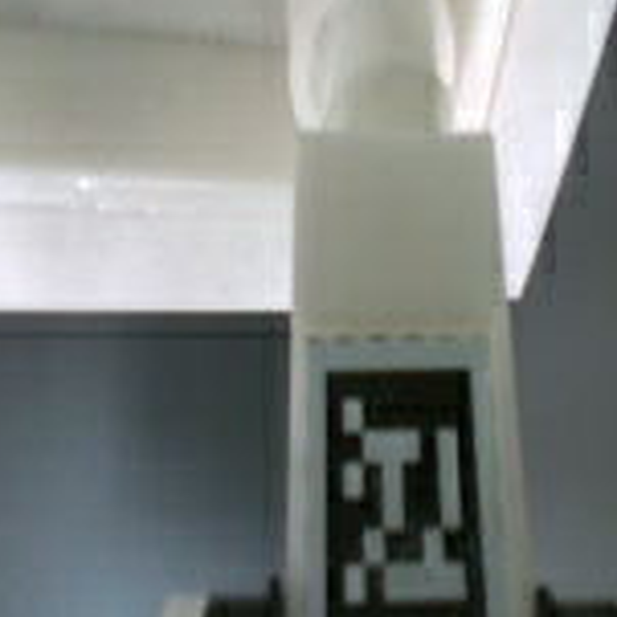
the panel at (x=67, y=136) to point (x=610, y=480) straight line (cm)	23.2
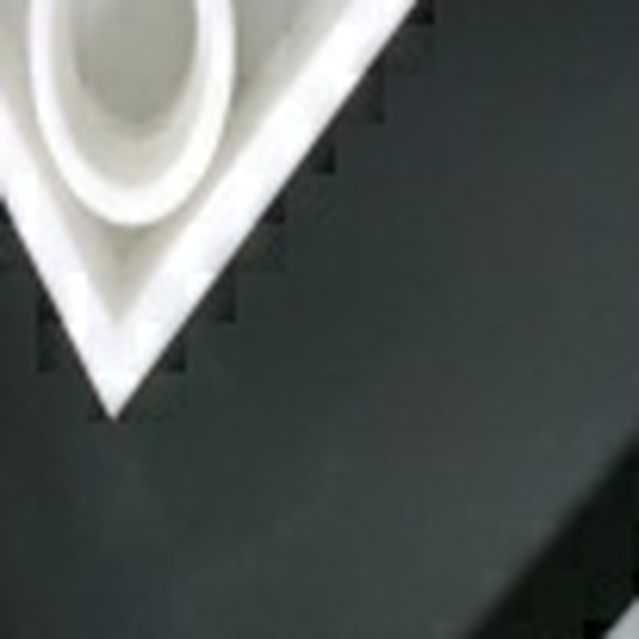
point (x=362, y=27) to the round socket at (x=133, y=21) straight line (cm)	4.8
